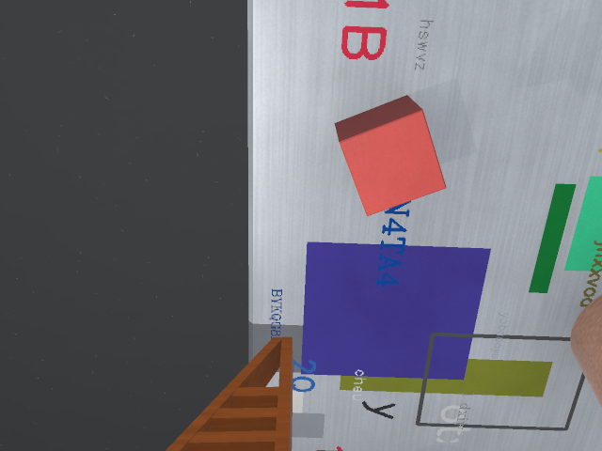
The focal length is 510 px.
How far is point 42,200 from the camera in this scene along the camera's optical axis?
0.844 m

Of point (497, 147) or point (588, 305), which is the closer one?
point (497, 147)

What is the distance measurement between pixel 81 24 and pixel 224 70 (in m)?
0.211

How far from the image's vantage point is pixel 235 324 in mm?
939

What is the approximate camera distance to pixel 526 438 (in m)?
0.240

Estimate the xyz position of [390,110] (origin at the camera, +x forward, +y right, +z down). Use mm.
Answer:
(166, 29, -37)

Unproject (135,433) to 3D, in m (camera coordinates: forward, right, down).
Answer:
(1.048, -0.337, 0.425)

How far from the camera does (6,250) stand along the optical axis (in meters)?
0.882

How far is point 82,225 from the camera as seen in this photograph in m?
0.861

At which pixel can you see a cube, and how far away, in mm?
(390, 154), 158 mm

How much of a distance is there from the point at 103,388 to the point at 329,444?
88.4cm

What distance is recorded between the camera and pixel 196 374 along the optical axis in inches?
38.82

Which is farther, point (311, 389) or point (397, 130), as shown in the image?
point (311, 389)

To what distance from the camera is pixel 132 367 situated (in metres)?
0.981

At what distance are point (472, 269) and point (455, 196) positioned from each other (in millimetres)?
32

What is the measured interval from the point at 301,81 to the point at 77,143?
72.5cm

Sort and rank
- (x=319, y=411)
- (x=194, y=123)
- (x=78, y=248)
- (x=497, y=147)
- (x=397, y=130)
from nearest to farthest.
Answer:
(x=397, y=130), (x=497, y=147), (x=319, y=411), (x=194, y=123), (x=78, y=248)

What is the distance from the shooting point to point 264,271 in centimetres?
20.5
